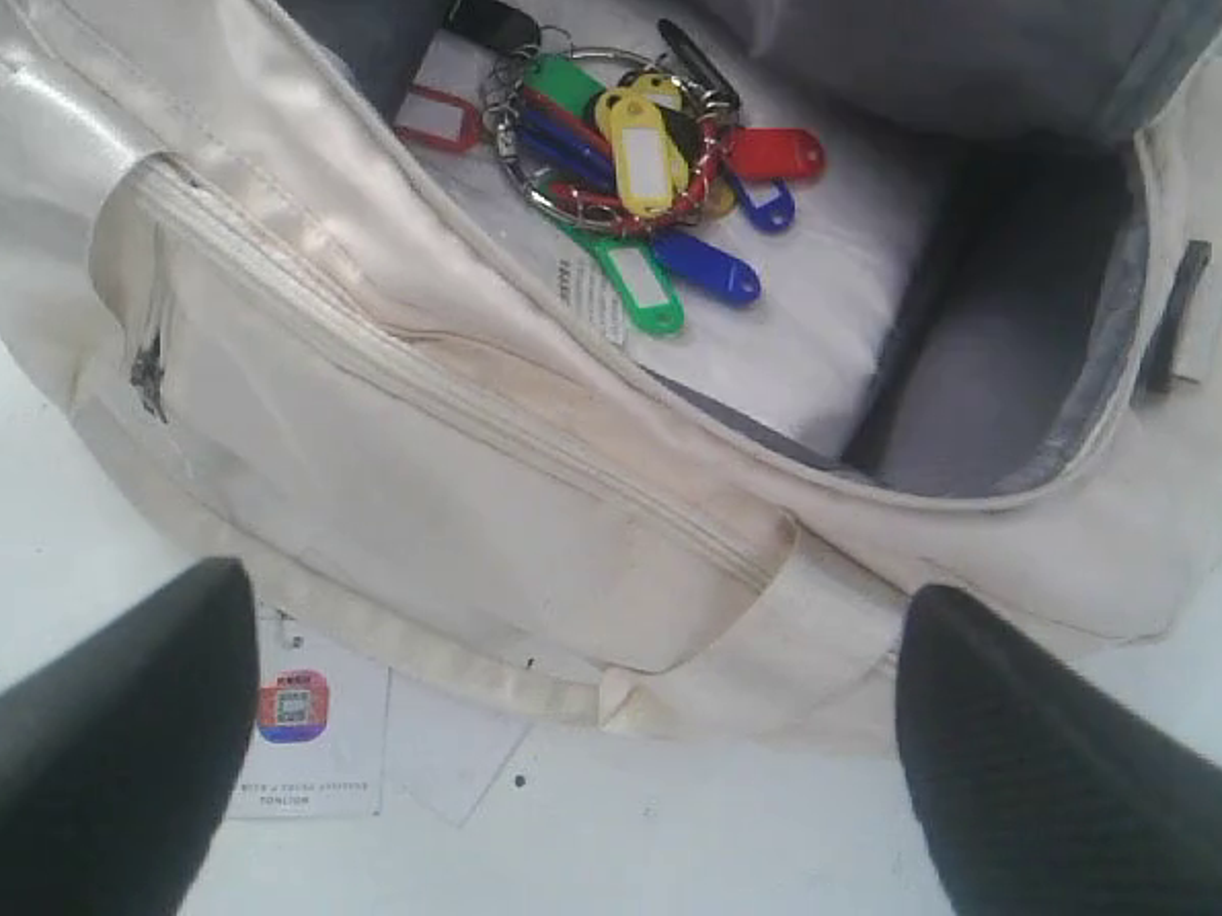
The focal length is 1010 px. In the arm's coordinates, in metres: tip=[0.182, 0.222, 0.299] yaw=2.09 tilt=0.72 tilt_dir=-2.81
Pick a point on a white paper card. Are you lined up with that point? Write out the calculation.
White paper card: at (300, 734)
Going straight down, the gripper lands at: (440, 719)
Error right in the picture ~ -0.051 m
Error up in the picture ~ -0.007 m
Picture right, in the arm's axes = (cos(yaw), sin(yaw)) = (cos(2.09), sin(2.09)) = (-0.496, 0.868)
Picture up, in the arm's axes = (-sin(yaw), cos(yaw)) = (-0.868, -0.496)
Move = error right * picture right + error up * picture up = -0.051 * (-0.496, 0.868) + (-0.007) * (-0.868, -0.496) = (0.031, -0.041) m
Target = tip + move = (0.182, 0.222) + (0.031, -0.041) = (0.213, 0.181) m
Distance to move = sqrt(0.031**2 + (-0.041)**2) = 0.051 m
Lined up (within 0.02 m)? 0.051 >= 0.02, so no
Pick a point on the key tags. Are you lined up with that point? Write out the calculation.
Key tags: at (631, 167)
Going straight down, the gripper lands at: (440, 719)
Error right in the picture ~ 0.053 m
Error up in the picture ~ 0.193 m
Picture right, in the arm's axes = (cos(yaw), sin(yaw)) = (cos(2.09), sin(2.09)) = (-0.496, 0.868)
Picture up, in the arm's axes = (-sin(yaw), cos(yaw)) = (-0.868, -0.496)
Move = error right * picture right + error up * picture up = 0.053 * (-0.496, 0.868) + 0.193 * (-0.868, -0.496) = (-0.194, -0.050) m
Target = tip + move = (0.182, 0.222) + (-0.194, -0.050) = (-0.012, 0.172) m
Distance to move = sqrt((-0.194)**2 + (-0.050)**2) = 0.200 m
Lined up (within 0.02 m)? 0.200 >= 0.02, so no
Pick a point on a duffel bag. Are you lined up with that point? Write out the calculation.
Duffel bag: at (448, 444)
Going straight down, the gripper lands at: (440, 719)
Error right in the picture ~ -0.010 m
Error up in the picture ~ 0.069 m
Picture right, in the arm's axes = (cos(yaw), sin(yaw)) = (cos(2.09), sin(2.09)) = (-0.496, 0.868)
Picture up, in the arm's axes = (-sin(yaw), cos(yaw)) = (-0.868, -0.496)
Move = error right * picture right + error up * picture up = -0.010 * (-0.496, 0.868) + 0.069 * (-0.868, -0.496) = (-0.055, -0.043) m
Target = tip + move = (0.182, 0.222) + (-0.055, -0.043) = (0.127, 0.179) m
Distance to move = sqrt((-0.055)**2 + (-0.043)**2) = 0.070 m
Lined up (within 0.02 m)? 0.070 >= 0.02, so no
